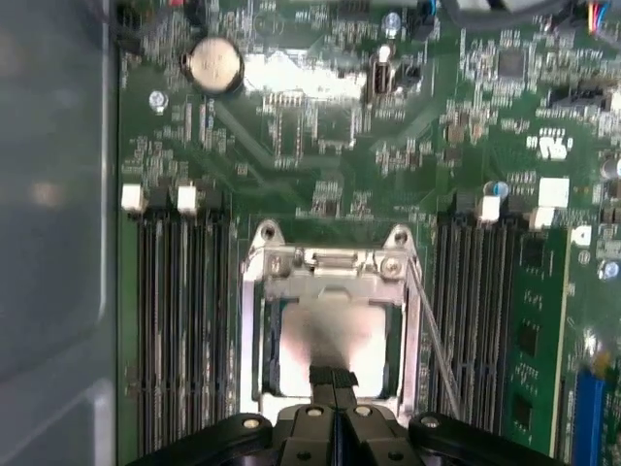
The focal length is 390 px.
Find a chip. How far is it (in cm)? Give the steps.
Position in the image: (511, 60)
Opposite edges: (510, 77), (513, 49)
Span in the image = √((513 − 510)² + (77 − 49)²) = 28 px
True span ≈ 1.2 cm
Distance = focal length × true span / span in the image = 390 × 1.2 / 28 = 16.7 cm
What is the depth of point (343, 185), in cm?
16.3
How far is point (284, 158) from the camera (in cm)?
16.2
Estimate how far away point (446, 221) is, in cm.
16.2
